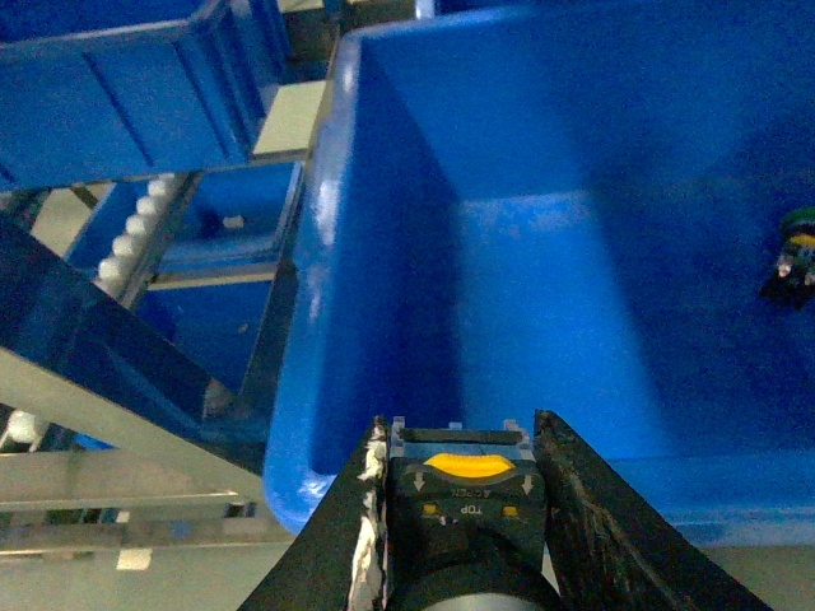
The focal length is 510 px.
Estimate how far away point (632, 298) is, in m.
0.420
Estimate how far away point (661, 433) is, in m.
0.352
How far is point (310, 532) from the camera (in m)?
0.068
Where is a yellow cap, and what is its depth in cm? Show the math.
Location: (456, 465)
Edge pixels: (428, 465), (512, 467)
Size in pixels = sqrt((512 - 428)^2 + (467 - 465)^2) = 84 px
Real size: about 1.4 cm
Distance = focal length * real size / size in pixels = 510 * 1.4 / 84 = 8.5 cm
